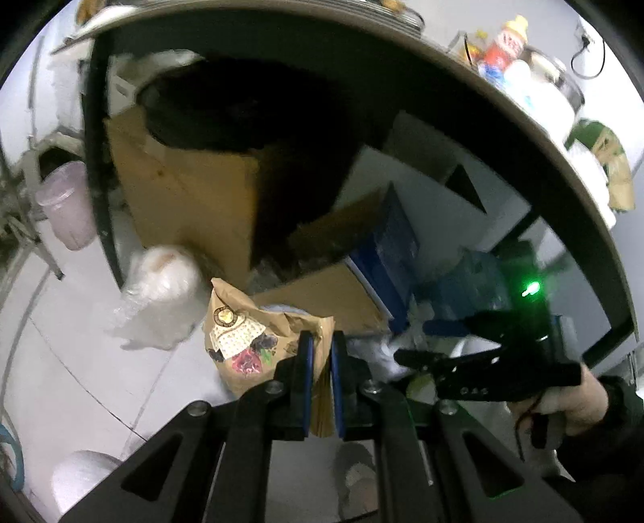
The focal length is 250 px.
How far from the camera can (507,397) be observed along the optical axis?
11.6cm

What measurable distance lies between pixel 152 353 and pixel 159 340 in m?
0.079

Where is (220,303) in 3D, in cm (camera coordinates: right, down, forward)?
(-6.2, 1.8, 14.8)

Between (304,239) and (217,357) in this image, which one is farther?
(304,239)

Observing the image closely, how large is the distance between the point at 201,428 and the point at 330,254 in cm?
55.4

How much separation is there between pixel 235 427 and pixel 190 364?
2.072 ft

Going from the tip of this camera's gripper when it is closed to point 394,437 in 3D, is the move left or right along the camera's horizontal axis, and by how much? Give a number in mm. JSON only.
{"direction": "right", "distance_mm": 22}

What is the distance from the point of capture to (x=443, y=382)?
15.3 cm

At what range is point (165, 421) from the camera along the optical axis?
1.521 feet

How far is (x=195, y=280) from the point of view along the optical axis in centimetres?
52.7

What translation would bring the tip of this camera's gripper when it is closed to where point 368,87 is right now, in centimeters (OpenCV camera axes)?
(3.9, -18.0, 1.7)

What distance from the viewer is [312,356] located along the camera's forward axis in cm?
10.4

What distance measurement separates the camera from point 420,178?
0.480 m

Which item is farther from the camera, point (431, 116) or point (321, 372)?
point (431, 116)

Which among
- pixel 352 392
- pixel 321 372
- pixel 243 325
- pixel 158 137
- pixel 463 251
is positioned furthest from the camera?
pixel 463 251

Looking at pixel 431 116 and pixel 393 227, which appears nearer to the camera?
pixel 431 116

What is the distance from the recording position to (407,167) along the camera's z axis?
18.46 inches

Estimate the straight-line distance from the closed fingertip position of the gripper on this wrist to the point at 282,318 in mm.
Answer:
25

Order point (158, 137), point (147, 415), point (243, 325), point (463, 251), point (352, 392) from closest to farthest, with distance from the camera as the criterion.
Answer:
point (352, 392) < point (243, 325) < point (158, 137) < point (147, 415) < point (463, 251)

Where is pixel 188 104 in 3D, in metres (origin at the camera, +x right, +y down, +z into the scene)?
(-0.182, -0.240, 0.251)

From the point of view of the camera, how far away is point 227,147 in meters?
0.320

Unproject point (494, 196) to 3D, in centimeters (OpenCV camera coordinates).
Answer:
(65.2, -29.3, 71.7)

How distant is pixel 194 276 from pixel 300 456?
53.3 cm

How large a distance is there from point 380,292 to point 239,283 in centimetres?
41.8

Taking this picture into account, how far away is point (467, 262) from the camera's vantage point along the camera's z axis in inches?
26.95

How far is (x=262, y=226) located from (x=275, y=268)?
168mm

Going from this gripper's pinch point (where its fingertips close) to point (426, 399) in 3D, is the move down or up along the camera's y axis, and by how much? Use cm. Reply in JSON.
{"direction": "down", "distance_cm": 21.0}
